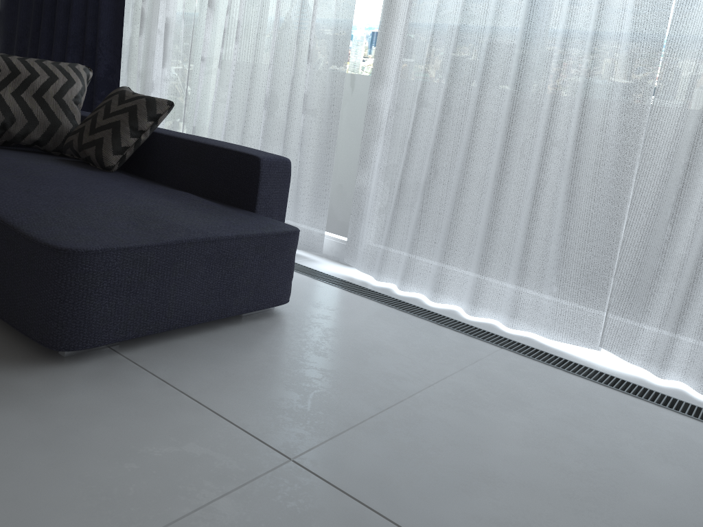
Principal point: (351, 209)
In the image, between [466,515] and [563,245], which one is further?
[563,245]

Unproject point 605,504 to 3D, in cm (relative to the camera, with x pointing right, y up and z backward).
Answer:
(51, -60, -122)

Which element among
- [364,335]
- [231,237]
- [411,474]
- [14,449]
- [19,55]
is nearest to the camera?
[14,449]

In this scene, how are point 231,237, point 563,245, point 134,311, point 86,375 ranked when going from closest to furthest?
point 86,375 < point 134,311 < point 231,237 < point 563,245

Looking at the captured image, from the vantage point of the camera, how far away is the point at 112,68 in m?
3.75

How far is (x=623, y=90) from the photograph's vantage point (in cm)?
199

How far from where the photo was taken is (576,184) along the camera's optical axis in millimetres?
2064

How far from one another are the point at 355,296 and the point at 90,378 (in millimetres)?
1156

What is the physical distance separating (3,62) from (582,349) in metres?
2.68

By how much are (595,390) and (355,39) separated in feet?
5.99

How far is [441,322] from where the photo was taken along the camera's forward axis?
2.22 meters

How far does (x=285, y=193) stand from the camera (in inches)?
90.4

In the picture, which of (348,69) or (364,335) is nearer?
(364,335)

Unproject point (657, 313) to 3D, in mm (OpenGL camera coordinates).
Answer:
(988, -336, -1958)

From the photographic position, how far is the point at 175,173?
8.06 ft

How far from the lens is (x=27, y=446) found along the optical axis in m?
1.12

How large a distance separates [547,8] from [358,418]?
1.55 metres

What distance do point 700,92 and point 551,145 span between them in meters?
0.48

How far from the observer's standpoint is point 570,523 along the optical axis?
114 centimetres

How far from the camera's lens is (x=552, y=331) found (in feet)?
7.07

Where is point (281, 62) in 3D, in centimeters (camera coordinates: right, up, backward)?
(-34, 72, -296)

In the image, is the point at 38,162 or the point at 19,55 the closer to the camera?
the point at 38,162

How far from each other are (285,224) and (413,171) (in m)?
0.69
